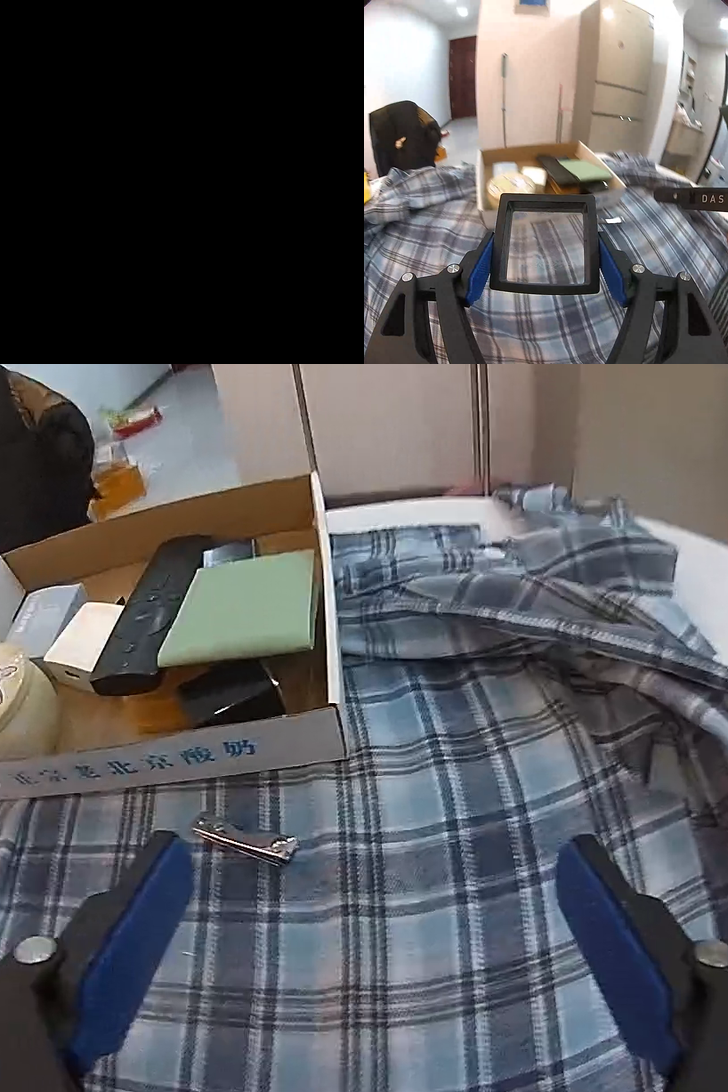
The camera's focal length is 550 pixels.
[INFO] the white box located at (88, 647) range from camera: 27.1 cm.
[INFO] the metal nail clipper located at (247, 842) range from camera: 21.8 cm.
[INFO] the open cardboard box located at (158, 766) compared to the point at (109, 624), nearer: The open cardboard box located at (158, 766).
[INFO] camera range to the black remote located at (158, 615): 25.9 cm.
